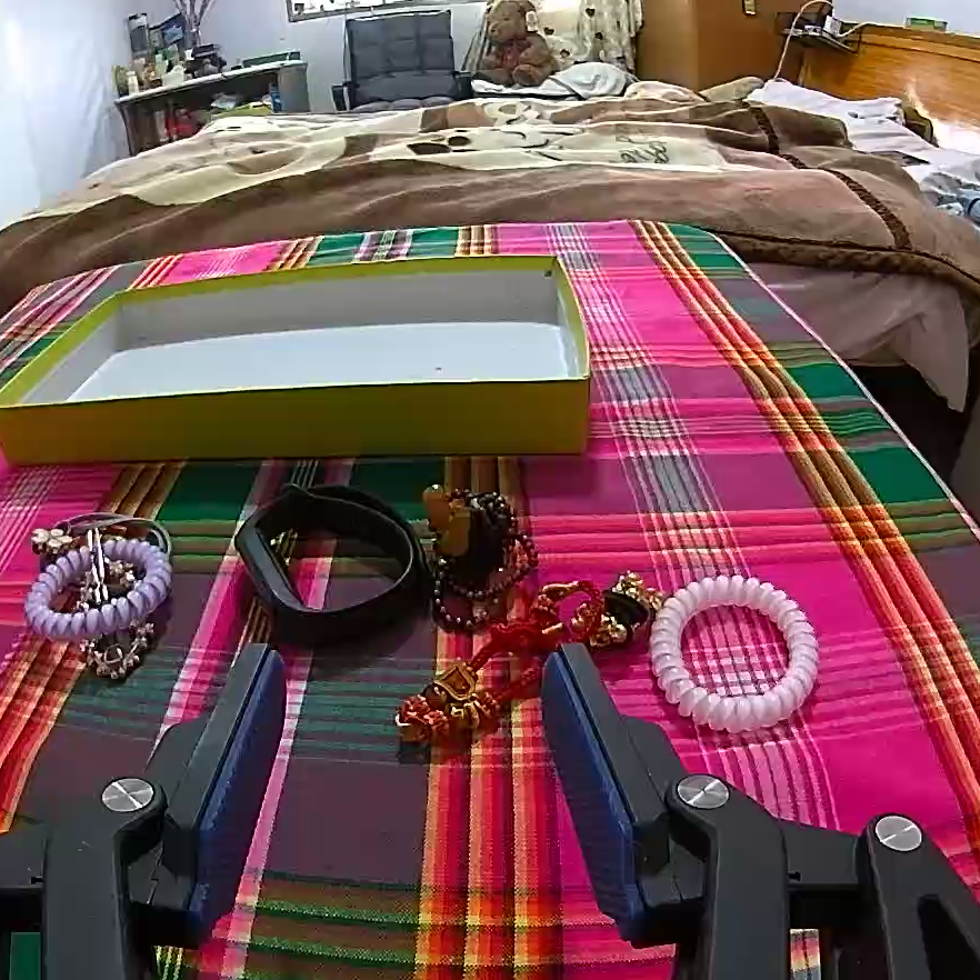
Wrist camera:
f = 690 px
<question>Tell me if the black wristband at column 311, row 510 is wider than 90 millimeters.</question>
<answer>No</answer>
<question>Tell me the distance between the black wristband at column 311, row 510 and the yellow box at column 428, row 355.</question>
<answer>Looks like 137 millimeters.</answer>
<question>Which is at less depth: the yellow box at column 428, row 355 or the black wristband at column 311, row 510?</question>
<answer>That's the black wristband.</answer>
